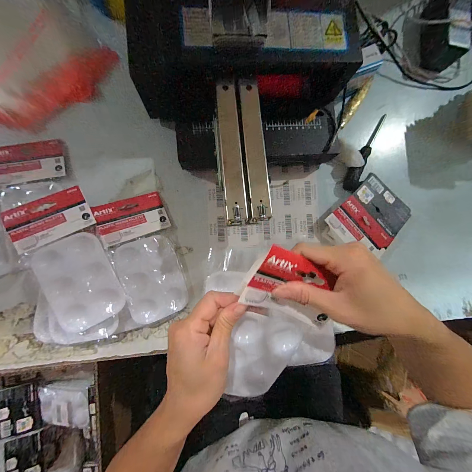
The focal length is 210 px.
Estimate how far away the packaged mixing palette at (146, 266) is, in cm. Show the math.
Endpoints: (124, 199), (156, 322)
Physical size ≈ 20.0 cm
Size in the image = √((156 − 124)² + (322 − 199)²) = 127 px
Depth = focal length × physical size / size in the image = 210 × 20.0 / 127 = 33.1 cm
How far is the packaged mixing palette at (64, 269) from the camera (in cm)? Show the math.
Endpoints: (38, 198), (98, 325)
Physical size ≈ 19.3 cm
Size in the image = √((98 − 38)² + (325 − 198)²) = 140 px
Depth = focal length × physical size / size in the image = 210 × 19.3 / 140 = 28.9 cm
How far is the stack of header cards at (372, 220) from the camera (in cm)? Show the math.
Endpoints: (389, 188), (335, 243)
Physical size ≈ 13.8 cm
Size in the image = √((389 − 335)² + (243 − 188)²) = 77 px
Depth = focal length × physical size / size in the image = 210 × 13.8 / 77 = 37.6 cm
